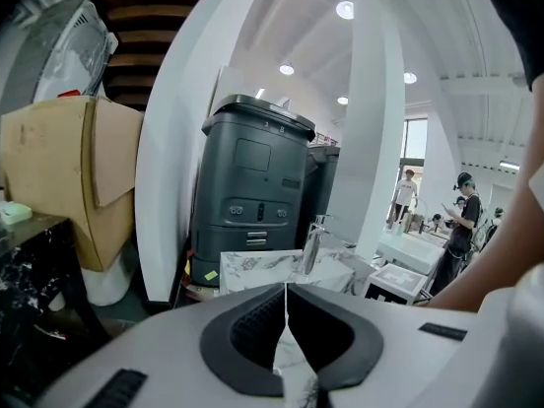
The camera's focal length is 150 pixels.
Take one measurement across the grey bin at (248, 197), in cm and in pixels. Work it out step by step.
Physical size ≈ 51.9 cm
Edges: (197, 185), (300, 204)
Size in pixels = sqrt((300 - 197)^2 + (204 - 185)^2) = 105 px
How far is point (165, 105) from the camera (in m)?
0.36
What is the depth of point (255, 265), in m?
0.37
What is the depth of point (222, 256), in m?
0.33
